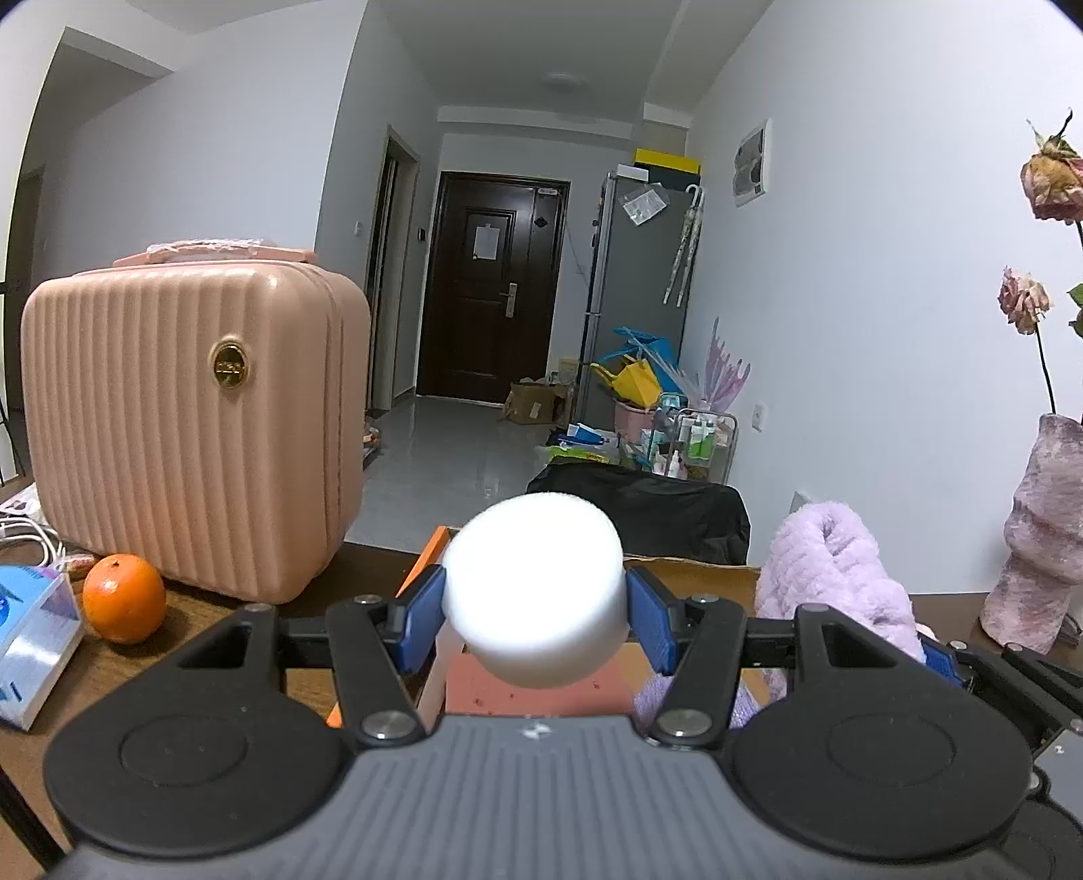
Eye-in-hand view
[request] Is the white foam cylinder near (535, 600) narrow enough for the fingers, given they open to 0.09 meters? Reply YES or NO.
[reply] YES
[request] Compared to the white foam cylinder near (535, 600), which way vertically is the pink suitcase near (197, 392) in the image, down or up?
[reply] up
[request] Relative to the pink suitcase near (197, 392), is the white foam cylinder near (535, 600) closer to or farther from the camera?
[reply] closer
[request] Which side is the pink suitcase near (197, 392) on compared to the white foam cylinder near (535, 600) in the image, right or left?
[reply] left
